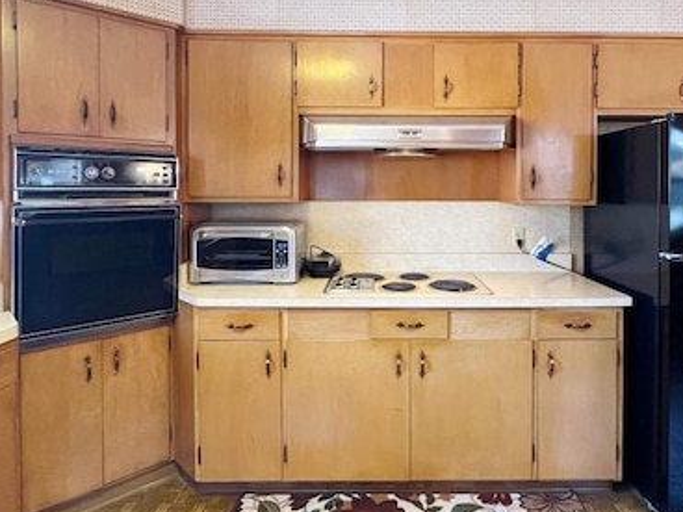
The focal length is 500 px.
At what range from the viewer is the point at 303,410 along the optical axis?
253 centimetres

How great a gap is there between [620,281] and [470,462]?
117 cm

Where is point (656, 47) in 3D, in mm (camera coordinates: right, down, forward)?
(1686, -1116, 2422)

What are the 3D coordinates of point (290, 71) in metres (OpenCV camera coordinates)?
(-0.26, -0.99, 2.60)

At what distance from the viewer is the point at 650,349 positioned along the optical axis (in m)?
2.23

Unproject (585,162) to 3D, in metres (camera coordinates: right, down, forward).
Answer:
(1.32, -0.51, 2.55)

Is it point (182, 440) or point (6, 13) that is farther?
point (182, 440)

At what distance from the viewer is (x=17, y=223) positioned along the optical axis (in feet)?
7.26

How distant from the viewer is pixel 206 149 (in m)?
2.68

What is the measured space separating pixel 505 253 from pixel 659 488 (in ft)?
4.46

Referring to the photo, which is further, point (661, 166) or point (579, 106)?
point (579, 106)

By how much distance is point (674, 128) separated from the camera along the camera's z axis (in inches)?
77.0

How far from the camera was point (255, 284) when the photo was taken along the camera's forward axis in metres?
2.69

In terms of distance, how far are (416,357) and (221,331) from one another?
94cm

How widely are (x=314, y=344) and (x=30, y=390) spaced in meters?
1.20

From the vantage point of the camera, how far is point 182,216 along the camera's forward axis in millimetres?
2746

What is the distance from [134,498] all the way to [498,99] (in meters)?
2.71

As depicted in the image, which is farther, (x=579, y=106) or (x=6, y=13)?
(x=579, y=106)

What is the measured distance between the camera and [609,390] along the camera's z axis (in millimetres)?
2402

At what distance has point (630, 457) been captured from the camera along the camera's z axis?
8.03 ft

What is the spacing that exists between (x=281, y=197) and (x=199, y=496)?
151cm
